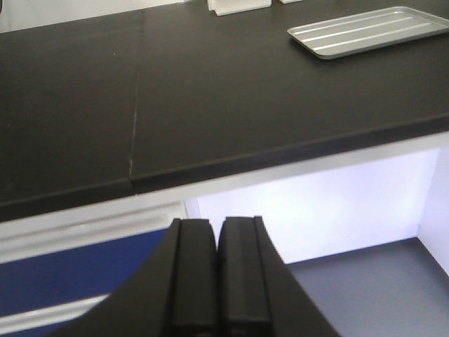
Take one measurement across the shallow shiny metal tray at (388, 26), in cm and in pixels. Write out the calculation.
True size: about 23.9 cm
Edge pixels: (302, 45), (438, 16)
Size in pixels = sqrt((438 - 302)^2 + (45 - 16)^2) = 139 px
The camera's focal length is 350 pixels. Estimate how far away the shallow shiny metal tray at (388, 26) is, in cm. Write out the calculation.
Distance = focal length * true size / size in pixels = 350 * 23.9 / 139 = 60.2 cm
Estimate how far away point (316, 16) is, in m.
0.709
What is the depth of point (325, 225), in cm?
102.1
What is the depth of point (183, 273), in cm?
9.3
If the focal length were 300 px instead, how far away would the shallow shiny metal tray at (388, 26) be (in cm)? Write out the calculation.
Distance = focal length * true size / size in pixels = 300 * 23.9 / 139 = 51.6 cm
